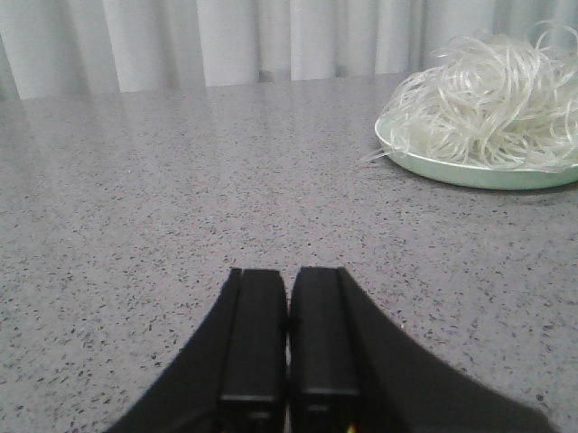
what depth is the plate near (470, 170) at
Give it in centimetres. approximately 30.9 centimetres
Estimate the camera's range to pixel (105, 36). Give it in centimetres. approximately 66.5 centimetres
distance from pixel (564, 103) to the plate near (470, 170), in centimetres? approximately 8.9 centimetres
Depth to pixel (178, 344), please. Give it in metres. approximately 0.202 metres
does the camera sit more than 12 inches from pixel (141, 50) yes
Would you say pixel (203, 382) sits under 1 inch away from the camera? no
